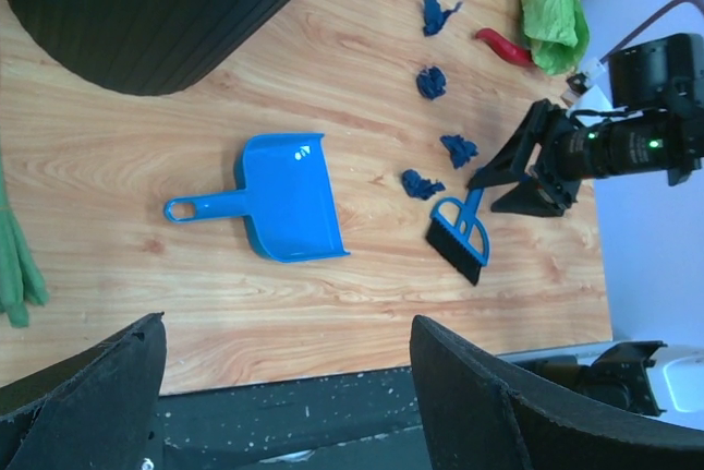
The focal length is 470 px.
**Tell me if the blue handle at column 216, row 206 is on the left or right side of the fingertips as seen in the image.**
left

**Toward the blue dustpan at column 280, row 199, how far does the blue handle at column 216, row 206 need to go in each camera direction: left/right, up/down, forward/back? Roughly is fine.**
2 in right, 1 in up, 2 in forward

